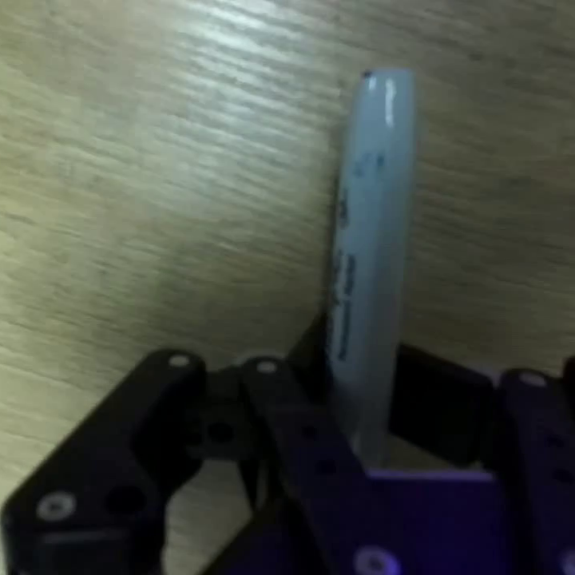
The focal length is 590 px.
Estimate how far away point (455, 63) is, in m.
0.159
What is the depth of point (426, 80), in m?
0.161
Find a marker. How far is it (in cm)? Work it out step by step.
Position in the image: (374, 215)
Edges: (330, 262), (404, 269)
Size in pixels = √((404 - 330)² + (269 - 262)²) = 74 px
Real size ≈ 1.7 cm
Distance from the camera = focal length · real size / size in pixels = 590 · 1.7 / 74 = 13.6 cm
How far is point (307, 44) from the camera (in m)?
0.162
